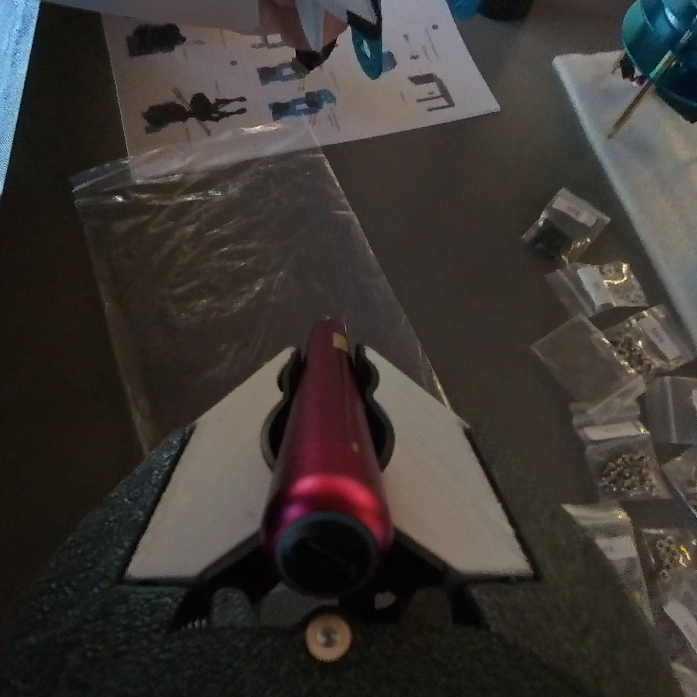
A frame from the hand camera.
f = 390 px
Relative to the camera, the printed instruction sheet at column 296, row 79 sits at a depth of 333 millimeters.
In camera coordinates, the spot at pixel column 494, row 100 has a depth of 338 millimeters.
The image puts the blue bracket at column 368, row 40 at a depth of 185 millimeters.
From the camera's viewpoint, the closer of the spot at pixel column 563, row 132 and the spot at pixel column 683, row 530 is the spot at pixel column 683, row 530.
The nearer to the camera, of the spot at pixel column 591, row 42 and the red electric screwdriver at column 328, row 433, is the red electric screwdriver at column 328, row 433.
